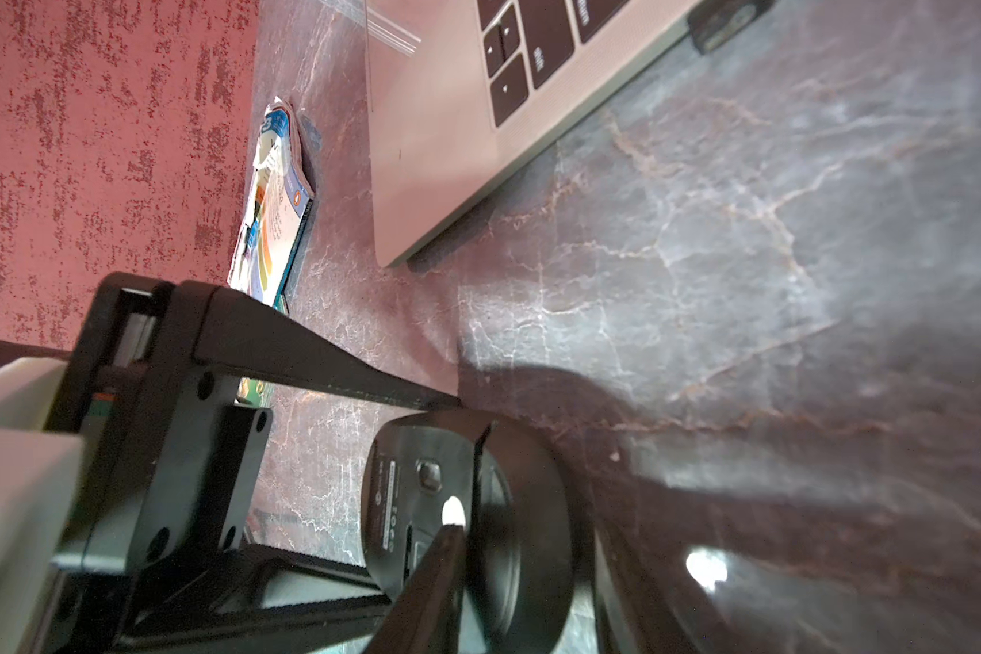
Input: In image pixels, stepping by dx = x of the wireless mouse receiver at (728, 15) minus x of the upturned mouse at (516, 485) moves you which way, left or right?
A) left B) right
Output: B)
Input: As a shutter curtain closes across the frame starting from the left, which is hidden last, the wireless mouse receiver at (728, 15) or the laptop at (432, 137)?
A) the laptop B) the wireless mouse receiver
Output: B)
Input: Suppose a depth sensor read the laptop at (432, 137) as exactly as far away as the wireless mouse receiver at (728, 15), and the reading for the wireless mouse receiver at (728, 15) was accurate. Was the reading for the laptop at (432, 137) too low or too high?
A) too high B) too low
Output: B)
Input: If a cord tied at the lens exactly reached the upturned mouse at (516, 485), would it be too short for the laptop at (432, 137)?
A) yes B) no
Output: A)
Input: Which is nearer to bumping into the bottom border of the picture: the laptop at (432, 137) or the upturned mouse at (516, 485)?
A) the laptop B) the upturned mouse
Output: B)
